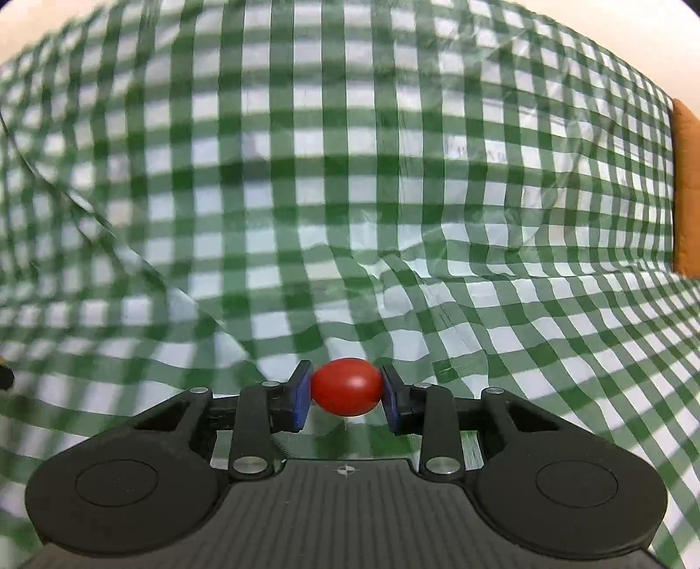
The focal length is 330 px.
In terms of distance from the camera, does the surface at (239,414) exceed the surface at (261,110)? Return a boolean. False
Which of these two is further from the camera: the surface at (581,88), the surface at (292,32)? The surface at (581,88).
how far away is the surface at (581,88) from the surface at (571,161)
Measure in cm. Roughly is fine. Approximately 14 centimetres.
